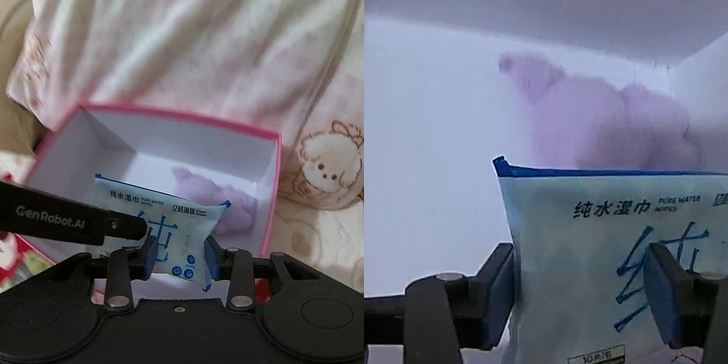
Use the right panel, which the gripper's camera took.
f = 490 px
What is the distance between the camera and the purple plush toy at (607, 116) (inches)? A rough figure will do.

10 in

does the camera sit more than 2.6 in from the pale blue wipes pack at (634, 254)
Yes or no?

Yes

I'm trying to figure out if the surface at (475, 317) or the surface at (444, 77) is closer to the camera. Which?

The surface at (475, 317)

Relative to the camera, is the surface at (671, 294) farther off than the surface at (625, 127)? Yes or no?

No

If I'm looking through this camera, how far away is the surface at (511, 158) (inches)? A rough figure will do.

10 in

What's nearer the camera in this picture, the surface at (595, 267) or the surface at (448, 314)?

The surface at (448, 314)

